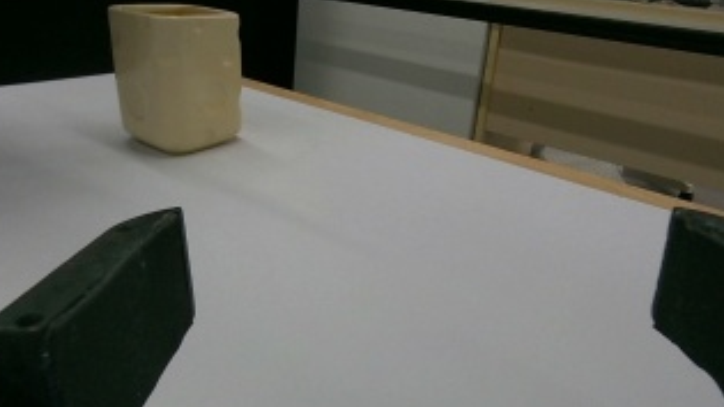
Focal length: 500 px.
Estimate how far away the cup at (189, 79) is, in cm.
39.5
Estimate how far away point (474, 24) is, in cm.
150.0
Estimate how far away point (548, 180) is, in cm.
43.3
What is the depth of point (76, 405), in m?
0.06
